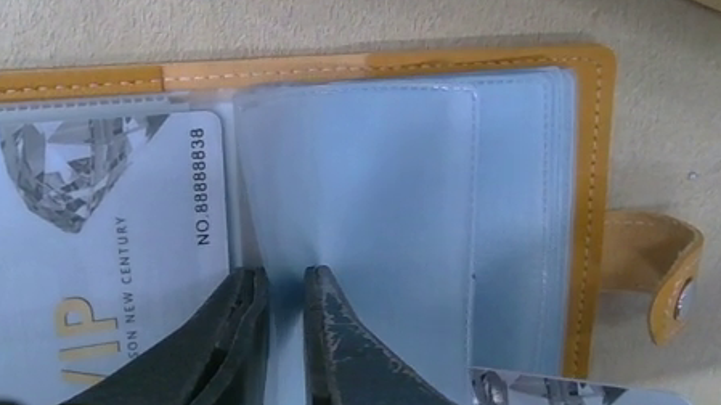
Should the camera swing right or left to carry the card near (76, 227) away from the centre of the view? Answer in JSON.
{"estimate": "right"}
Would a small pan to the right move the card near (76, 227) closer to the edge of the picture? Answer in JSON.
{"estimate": "yes"}
